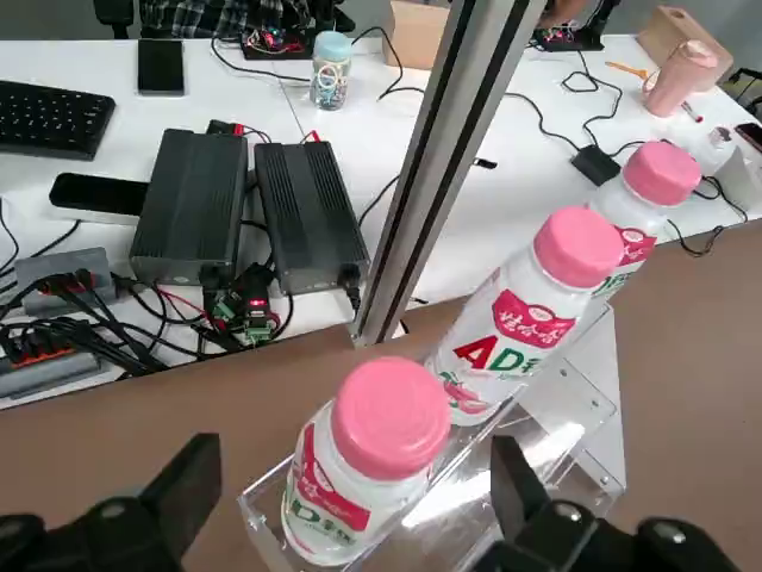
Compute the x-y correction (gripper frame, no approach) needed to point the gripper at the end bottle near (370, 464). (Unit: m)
right 0.004 m and down 0.004 m
